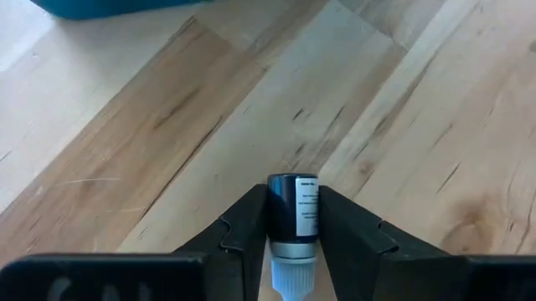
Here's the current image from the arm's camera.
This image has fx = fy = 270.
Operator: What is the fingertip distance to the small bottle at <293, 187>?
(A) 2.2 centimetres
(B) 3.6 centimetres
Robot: A
